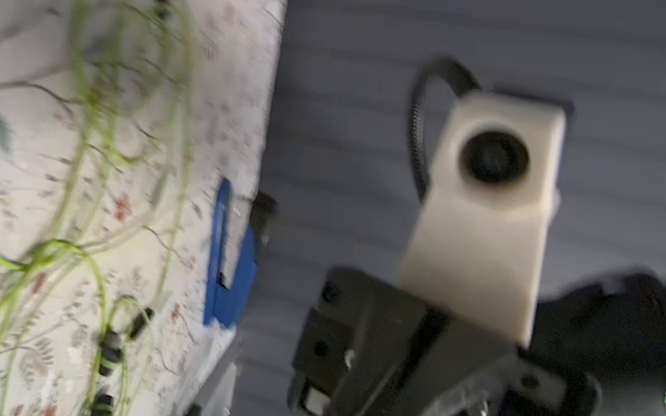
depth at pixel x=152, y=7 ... 10 inches
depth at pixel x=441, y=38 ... 26 inches
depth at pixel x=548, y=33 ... 26 inches
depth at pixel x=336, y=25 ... 27 inches
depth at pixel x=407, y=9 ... 26 inches
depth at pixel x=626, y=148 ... 27 inches
